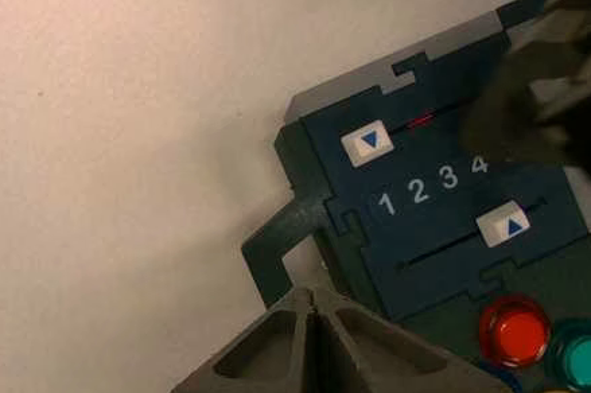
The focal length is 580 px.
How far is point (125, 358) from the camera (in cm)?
34.0
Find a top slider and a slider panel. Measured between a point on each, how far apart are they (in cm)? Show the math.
Top slider: pixel (368, 143), depth ≈ 25.5 cm
Slider panel: pixel (439, 217), depth ≈ 25.8 cm
Gap in the image plane ≈ 4.6 cm
Depth gap = 25.8 − 25.5 = 0.3 cm
Total distance = √(gap in the image plane² + depth gap²) = √(4.6² + 0.3²) = 4.6 cm
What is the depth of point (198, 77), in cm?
34.0
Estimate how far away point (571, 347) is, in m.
0.255
